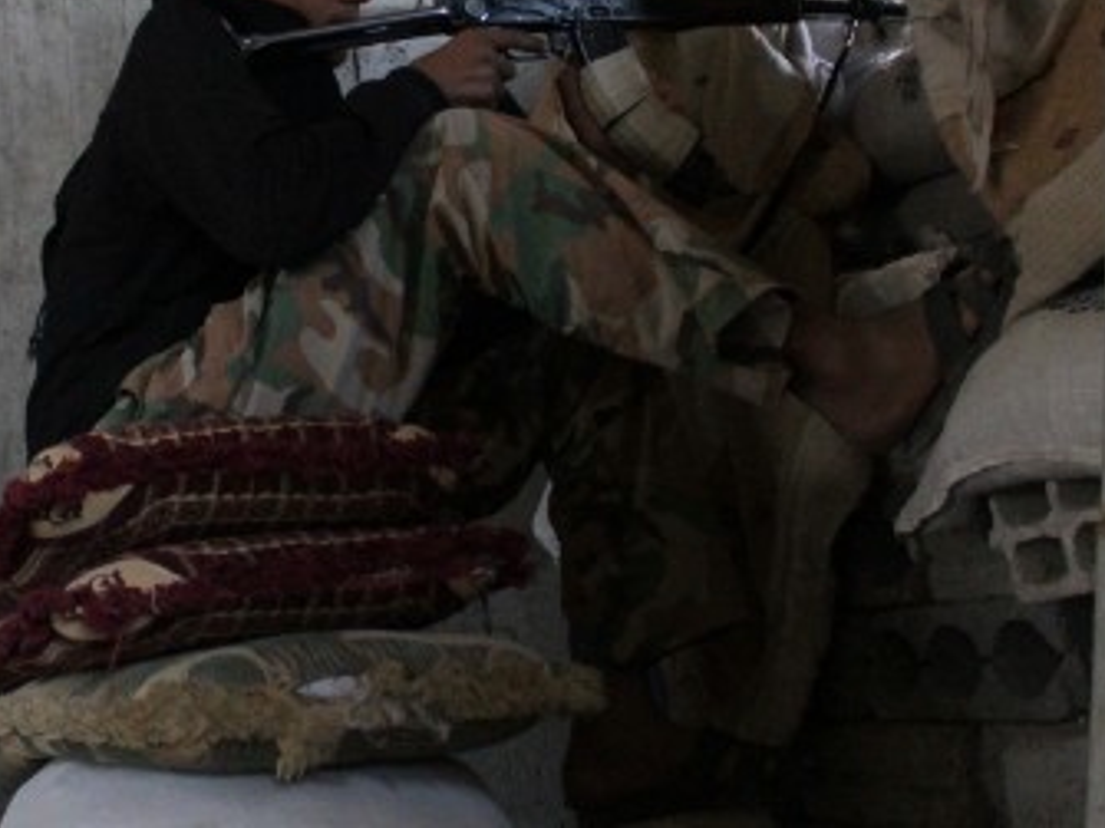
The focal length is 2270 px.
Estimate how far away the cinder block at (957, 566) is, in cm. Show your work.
Edge pixels: (916, 561), (1007, 562)
Real span ≈ 8.3 cm
Span in pixels = √((1007 - 916)² + (562 - 561)²) = 91 px
Depth = focal length × real span / span in pixels = 2270 × 8.3 / 91 = 207.0 cm
